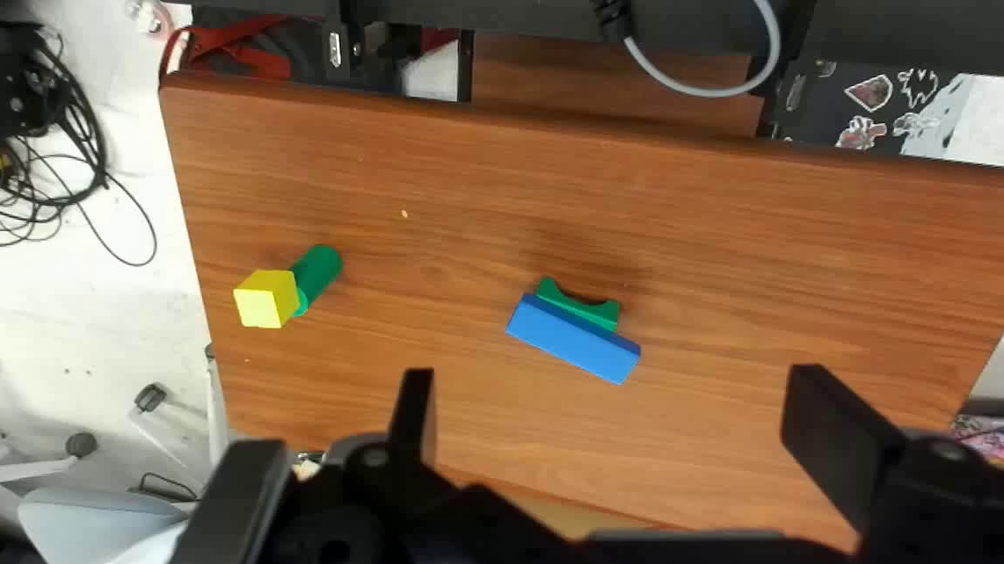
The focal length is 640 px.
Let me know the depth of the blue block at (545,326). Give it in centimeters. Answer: It's 43.9 centimeters away.
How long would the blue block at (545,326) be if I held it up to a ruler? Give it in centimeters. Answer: Roughly 9.0 centimeters at its longest.
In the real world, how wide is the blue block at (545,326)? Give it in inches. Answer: Something like 1.2 inches.
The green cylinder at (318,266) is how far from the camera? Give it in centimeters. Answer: 48.0 centimeters, roughly.
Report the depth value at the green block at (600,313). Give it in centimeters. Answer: About 44.9 centimeters from the camera.
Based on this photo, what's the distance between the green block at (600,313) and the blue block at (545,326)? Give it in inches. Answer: Looks like 1.6 inches.
